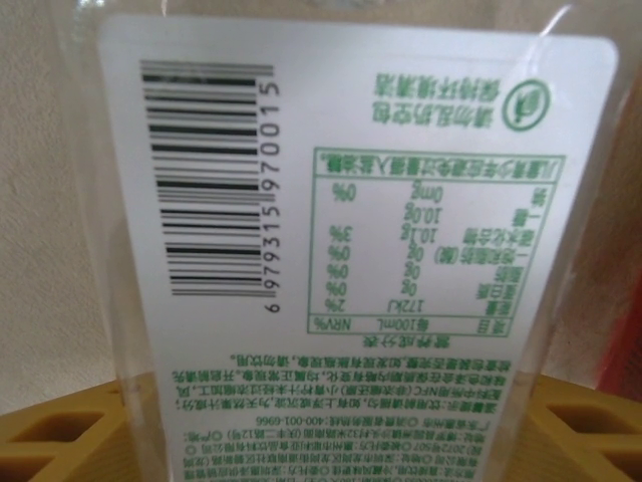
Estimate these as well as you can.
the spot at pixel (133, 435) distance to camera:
0.069 m
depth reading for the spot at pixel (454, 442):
0.060 m
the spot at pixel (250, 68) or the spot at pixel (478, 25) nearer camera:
the spot at pixel (250, 68)
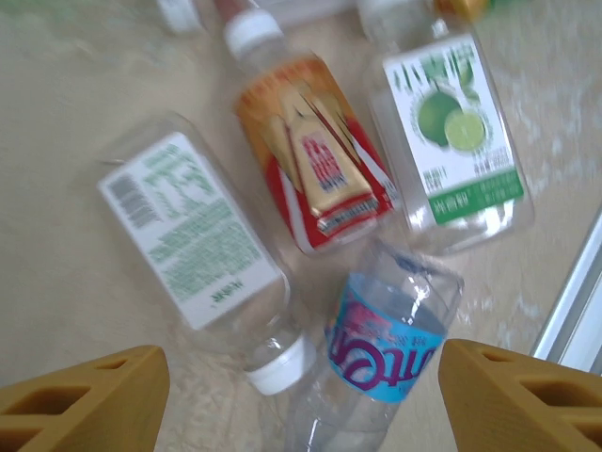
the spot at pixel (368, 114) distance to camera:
0.236 m
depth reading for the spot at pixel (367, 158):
0.181 m
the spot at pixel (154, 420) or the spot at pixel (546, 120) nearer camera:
the spot at pixel (154, 420)
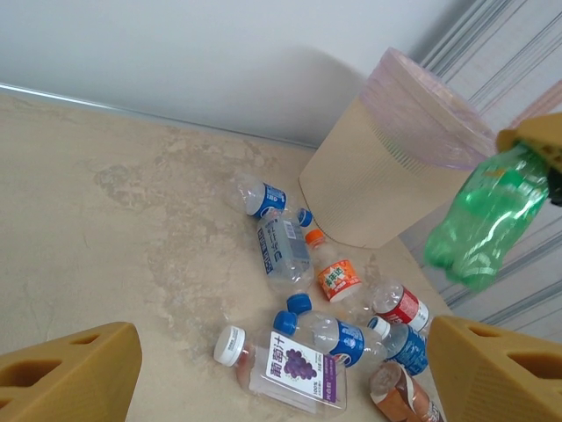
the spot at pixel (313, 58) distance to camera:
0.764 m
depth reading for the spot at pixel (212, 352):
0.382 m
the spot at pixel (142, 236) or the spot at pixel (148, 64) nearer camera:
the spot at pixel (142, 236)
